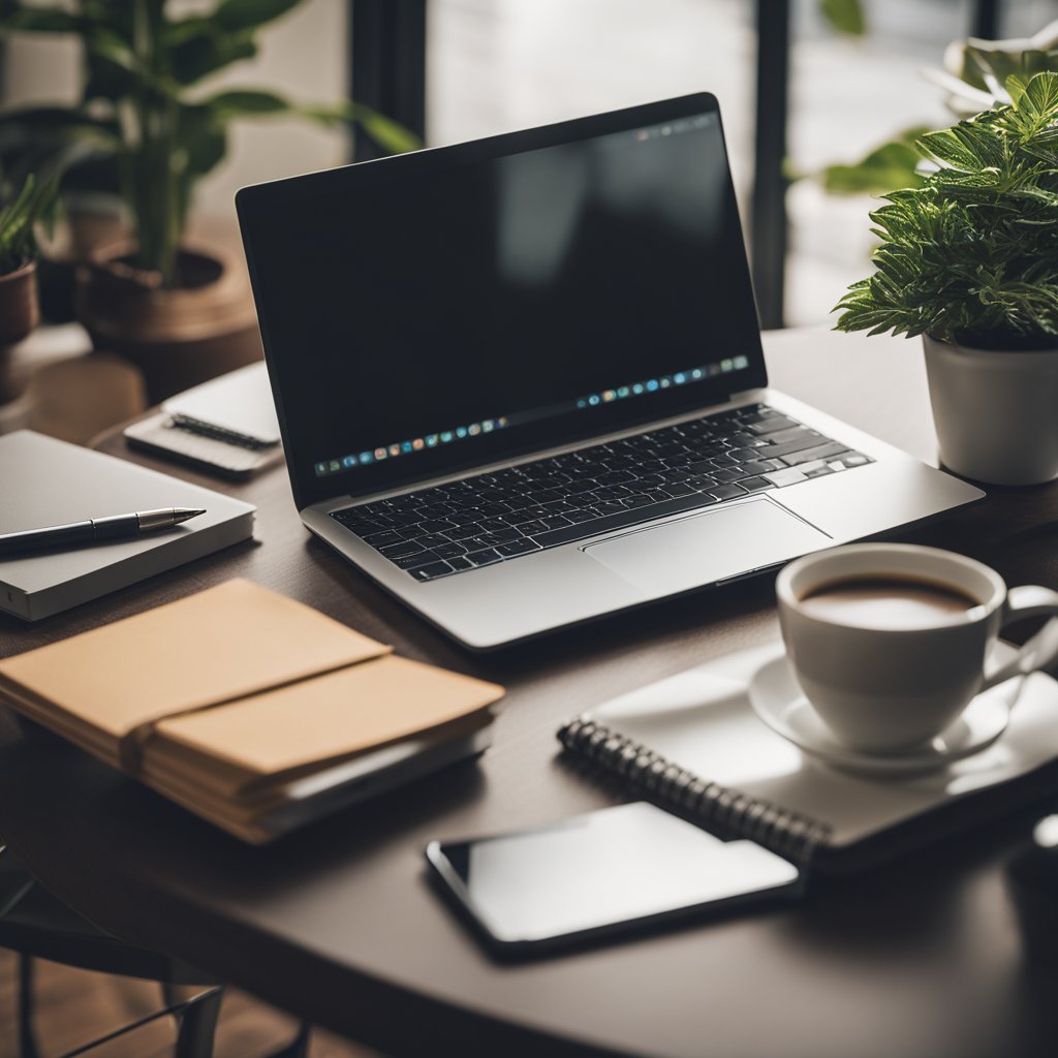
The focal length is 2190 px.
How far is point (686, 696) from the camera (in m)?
0.95
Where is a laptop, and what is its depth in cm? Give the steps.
Position in the image: (548, 379)
Edges: (247, 252), (971, 500)
Size in the image = sqrt((971 - 247)**2 + (500 - 252)**2) = 765 px
True size ~ 40.6 cm
Distance = focal length * true size / size in the image = 2190 * 40.6 / 765 = 116.2 cm
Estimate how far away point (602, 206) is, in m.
1.21
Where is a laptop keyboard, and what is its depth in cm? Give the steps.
Position in the image: (593, 489)
Edges: (365, 539), (865, 455)
Size in the image = sqrt((865 - 365)**2 + (539 - 455)**2) = 507 px
True size ~ 26.5 cm
Distance = focal length * true size / size in the image = 2190 * 26.5 / 507 = 114.5 cm
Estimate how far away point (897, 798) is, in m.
0.88
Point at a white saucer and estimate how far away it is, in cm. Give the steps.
Position in the image: (823, 744)
Edges: (755, 712), (997, 738)
Size in the image = sqrt((997 - 755)**2 + (738 - 712)**2) = 243 px
True size ~ 10.1 cm
Distance = focal length * true size / size in the image = 2190 * 10.1 / 243 = 91.0 cm
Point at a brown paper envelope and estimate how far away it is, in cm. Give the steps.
Position in the image: (329, 715)
Edges: (145, 750), (500, 687)
Size in the image = sqrt((500 - 145)**2 + (750 - 687)**2) = 361 px
True size ~ 14.9 cm
Distance = focal length * true size / size in the image = 2190 * 14.9 / 361 = 90.4 cm
